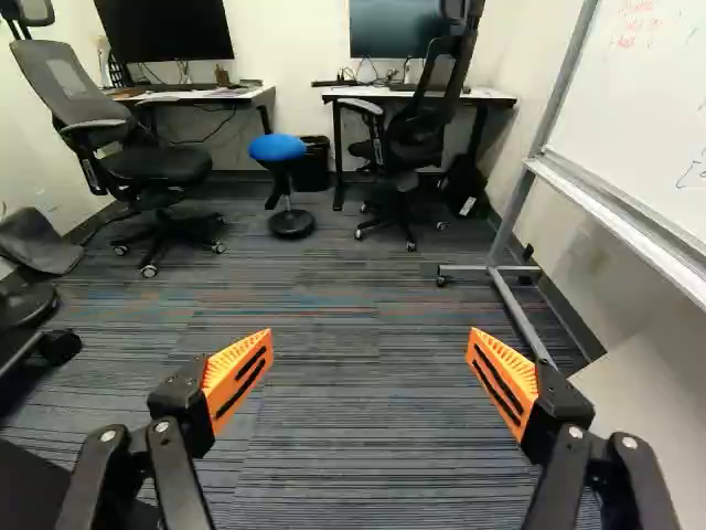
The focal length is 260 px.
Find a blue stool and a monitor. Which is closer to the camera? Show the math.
Blue stool: pixel (276, 151), depth ≈ 142.6 cm
Monitor: pixel (146, 30), depth ≈ 163.5 cm
Comparison: 142.6 < 163.5
Closer to the camera: blue stool
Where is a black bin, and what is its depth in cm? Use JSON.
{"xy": [310, 171], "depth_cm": 227.5}
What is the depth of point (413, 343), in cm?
118.3
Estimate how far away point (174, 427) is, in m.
0.10
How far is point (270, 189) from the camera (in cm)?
239.1
